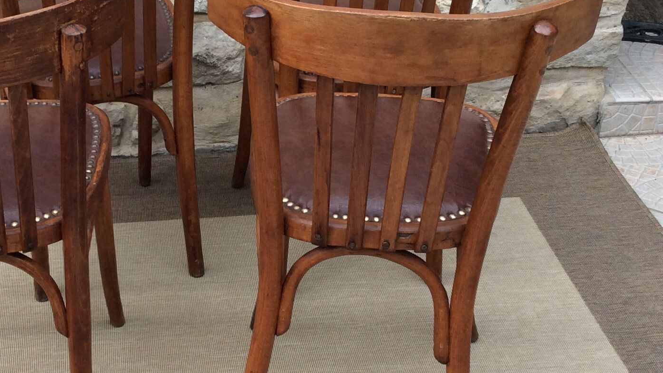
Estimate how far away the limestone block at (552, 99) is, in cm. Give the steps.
Edge pixels: (466, 101), (603, 85)
Real size ~ 35.4 cm
Size in pixels = sqrt((603 - 466)**2 + (101 - 85)**2) = 138 px
Focal length ~ 1140 px
Depth = focal length * real size / size in pixels = 1140 * 35.4 / 138 = 292.4 cm
